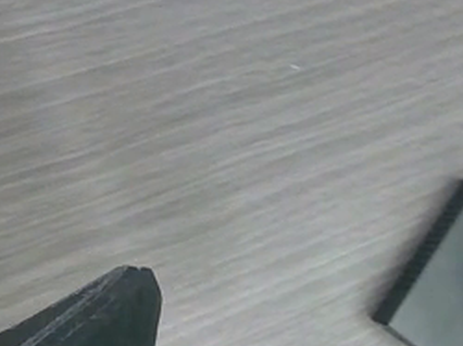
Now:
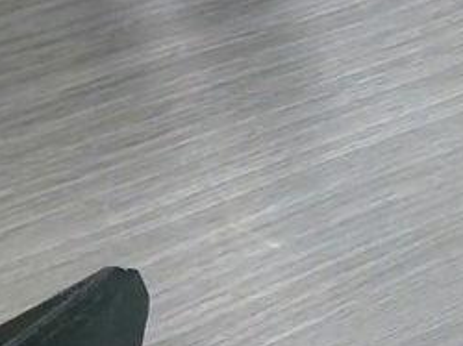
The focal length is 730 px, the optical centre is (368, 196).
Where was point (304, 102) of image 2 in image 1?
[183, 286]
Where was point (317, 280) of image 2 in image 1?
out of view
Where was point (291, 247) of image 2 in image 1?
out of view
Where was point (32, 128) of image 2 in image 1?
out of view
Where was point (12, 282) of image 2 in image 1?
out of view
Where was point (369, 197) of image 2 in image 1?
out of view
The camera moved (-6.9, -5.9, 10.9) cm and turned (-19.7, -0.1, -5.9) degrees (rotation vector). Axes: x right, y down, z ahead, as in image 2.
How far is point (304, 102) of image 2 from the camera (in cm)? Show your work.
Same point in image 1: (183, 286)
Lens distortion: small
Without the rotation = (183, 286) rotated by (19.7, 0.1, 5.9) degrees = (185, 12)
Shift in x = 185 - 304 = -119 px
Pixels from centre = 185 - 368 = -183 px
Depth = (focal length · move right - pixels from centre · move ahead) / shift = (730 · (-6.9) - (-183) · 10.9) / (-119) = (-5037 - (-1994.7)) / (-119) = -3042.3 / (-119) = 25.6 cm
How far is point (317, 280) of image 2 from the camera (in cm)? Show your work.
Same point in image 1: out of view, so can't triangulate
Estimated depth ≈ 28.1 cm
